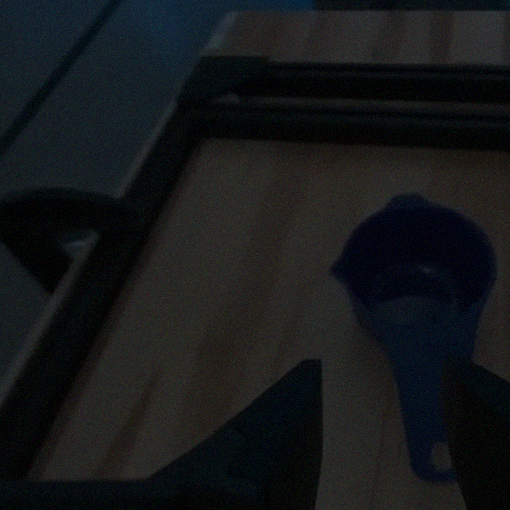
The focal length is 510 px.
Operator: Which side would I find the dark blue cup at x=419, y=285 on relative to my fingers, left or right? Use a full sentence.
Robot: With respect to the fingers, the dark blue cup at x=419, y=285 is located on the right.
